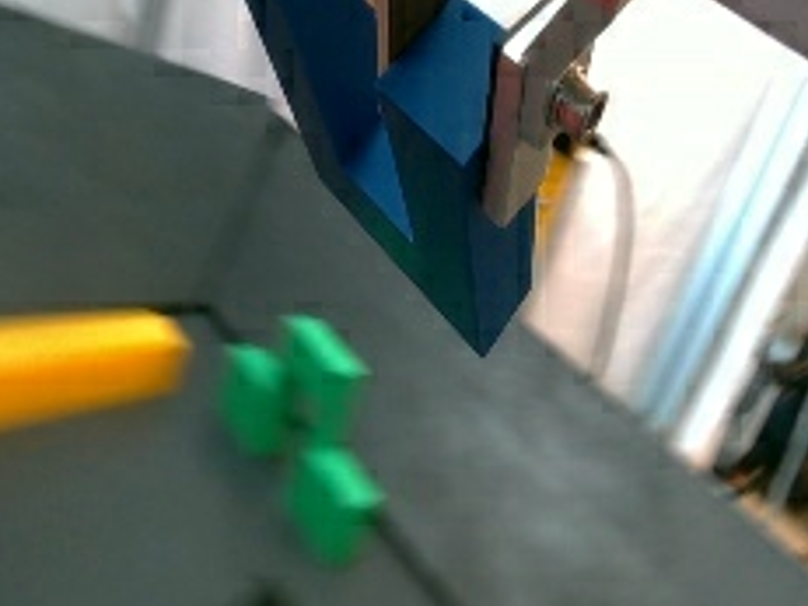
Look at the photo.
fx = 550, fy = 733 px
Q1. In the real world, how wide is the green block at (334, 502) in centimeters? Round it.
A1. Best guess: 7 cm.

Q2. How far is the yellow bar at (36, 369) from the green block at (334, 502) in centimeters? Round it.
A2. Around 22 cm.

